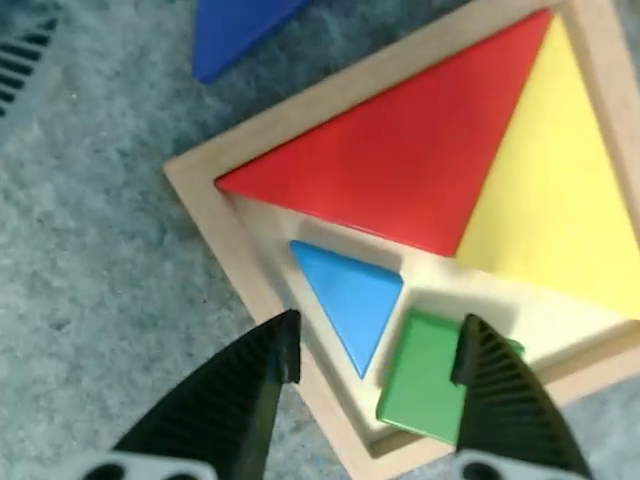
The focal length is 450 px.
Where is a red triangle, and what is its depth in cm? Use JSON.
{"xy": [394, 169], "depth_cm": 12.1}
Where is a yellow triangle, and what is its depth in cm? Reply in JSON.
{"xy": [550, 225], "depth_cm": 12.9}
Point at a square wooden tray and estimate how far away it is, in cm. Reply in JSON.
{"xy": [247, 234], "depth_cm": 12.9}
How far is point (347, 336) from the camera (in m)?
0.135
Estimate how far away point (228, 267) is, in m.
0.129
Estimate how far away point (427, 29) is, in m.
0.115
